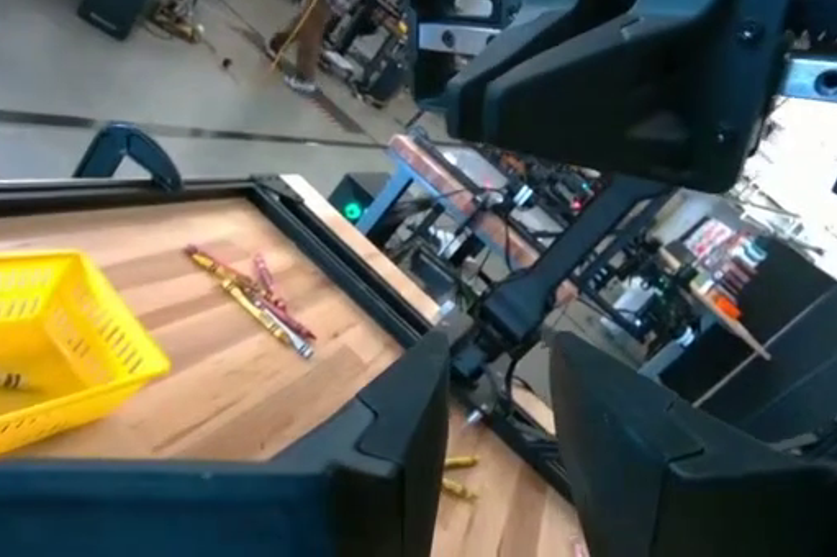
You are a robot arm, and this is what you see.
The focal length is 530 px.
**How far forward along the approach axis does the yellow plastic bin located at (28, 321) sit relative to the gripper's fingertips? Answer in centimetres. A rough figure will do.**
23 centimetres

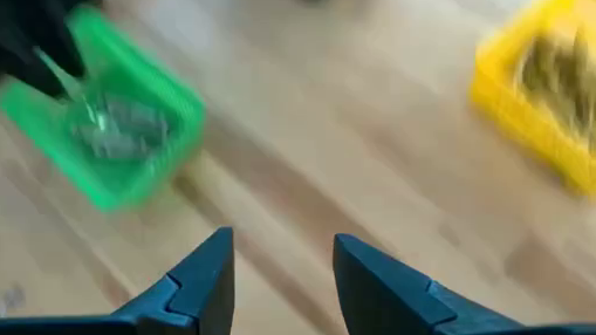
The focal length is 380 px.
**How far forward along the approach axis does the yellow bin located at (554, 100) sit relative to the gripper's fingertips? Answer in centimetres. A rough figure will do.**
22 centimetres

